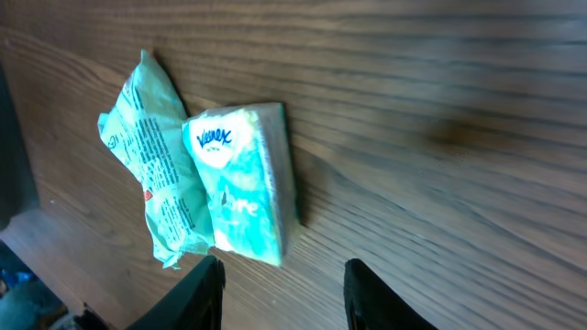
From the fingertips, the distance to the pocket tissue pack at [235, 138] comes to 63 mm.
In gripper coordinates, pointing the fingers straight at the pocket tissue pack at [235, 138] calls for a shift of 25 mm left and 27 mm up.
